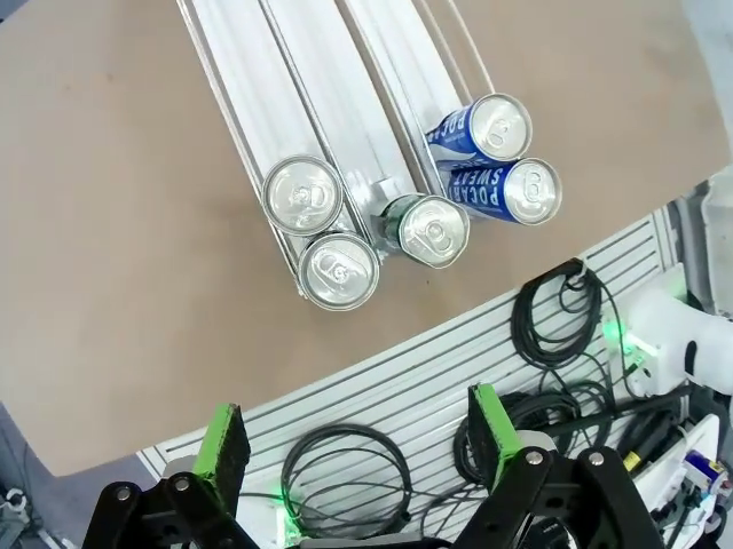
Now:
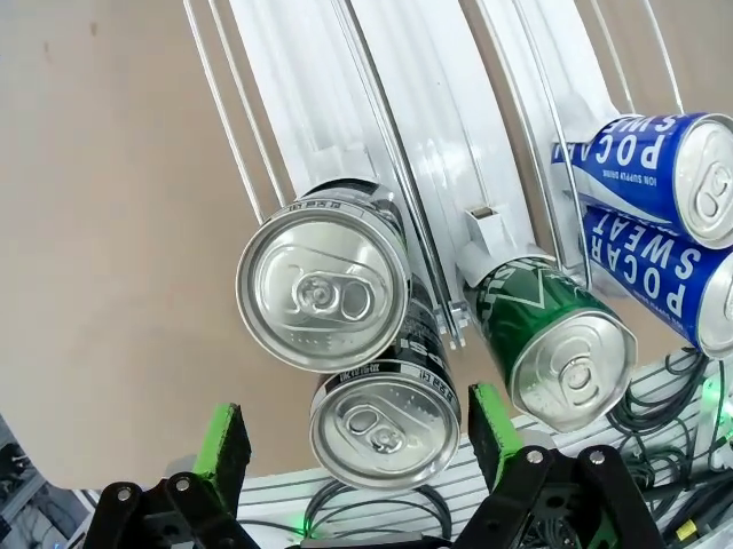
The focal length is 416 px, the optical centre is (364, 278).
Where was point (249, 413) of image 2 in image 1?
[237, 351]
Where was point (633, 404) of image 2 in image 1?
[542, 342]
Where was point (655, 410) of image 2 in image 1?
[564, 346]
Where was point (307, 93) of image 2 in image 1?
[269, 119]
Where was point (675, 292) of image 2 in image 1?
[492, 193]
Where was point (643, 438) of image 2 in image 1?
[559, 373]
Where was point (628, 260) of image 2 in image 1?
[471, 190]
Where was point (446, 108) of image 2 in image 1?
[354, 122]
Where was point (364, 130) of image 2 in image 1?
[307, 140]
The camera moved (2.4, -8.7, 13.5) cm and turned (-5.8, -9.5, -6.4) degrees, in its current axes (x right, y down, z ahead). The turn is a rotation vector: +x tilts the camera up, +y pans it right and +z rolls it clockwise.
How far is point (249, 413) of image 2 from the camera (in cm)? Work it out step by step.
Match in image 1: (237, 351)
Lens distortion: too large to triangulate
Estimated depth ≈ 31.5 cm
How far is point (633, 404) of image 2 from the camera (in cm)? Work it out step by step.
Match in image 1: (542, 342)
Lens distortion: too large to triangulate
Estimated depth ≈ 44.9 cm
